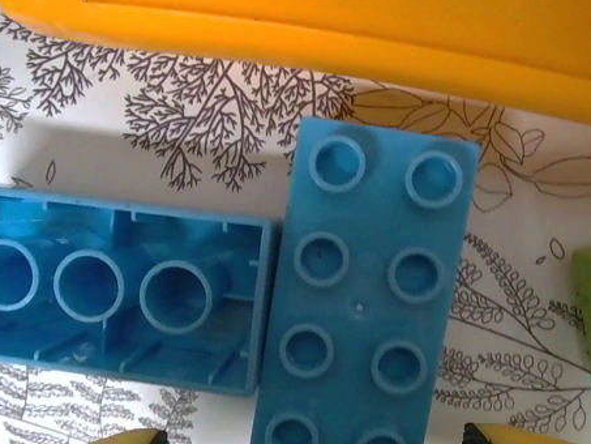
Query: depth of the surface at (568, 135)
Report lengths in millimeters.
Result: 103 millimeters, roughly.
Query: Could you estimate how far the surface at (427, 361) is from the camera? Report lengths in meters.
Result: Around 0.088 meters.
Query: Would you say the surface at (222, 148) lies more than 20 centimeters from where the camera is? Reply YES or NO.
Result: NO.
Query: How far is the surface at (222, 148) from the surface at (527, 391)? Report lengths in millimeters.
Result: approx 84 millimeters
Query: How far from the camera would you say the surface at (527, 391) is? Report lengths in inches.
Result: The depth is 4.2 inches.
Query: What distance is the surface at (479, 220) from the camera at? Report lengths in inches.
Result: Its depth is about 4.2 inches.
